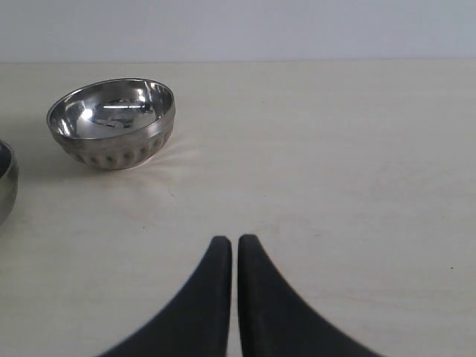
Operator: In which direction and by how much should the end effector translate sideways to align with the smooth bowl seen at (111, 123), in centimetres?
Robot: 15.6 to the left
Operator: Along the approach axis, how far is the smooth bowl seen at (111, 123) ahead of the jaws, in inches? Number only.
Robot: 14.2
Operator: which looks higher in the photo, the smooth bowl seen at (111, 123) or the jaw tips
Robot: the smooth bowl seen at (111, 123)
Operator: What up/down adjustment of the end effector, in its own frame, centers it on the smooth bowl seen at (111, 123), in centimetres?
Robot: 4.4 down
